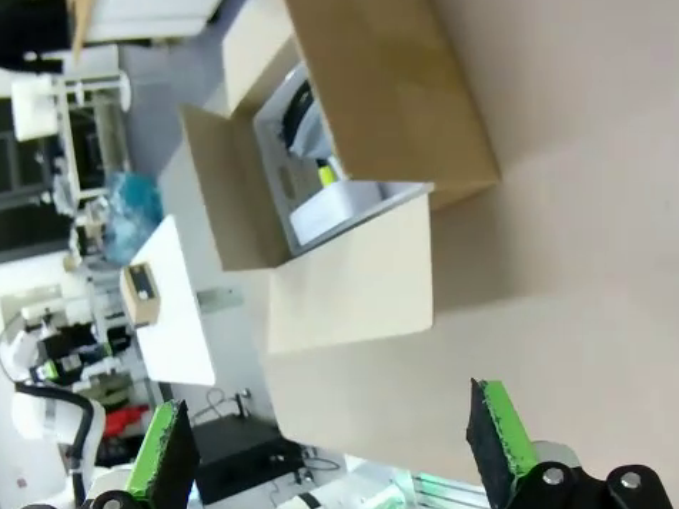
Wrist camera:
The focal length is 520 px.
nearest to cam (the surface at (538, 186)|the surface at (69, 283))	the surface at (538, 186)
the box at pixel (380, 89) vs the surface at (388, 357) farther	the surface at (388, 357)
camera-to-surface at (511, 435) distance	11.3 centimeters
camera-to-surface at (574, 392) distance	47.0 centimeters
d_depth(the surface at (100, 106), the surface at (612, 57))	401.2 centimeters
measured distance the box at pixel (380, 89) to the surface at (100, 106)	471.6 centimeters
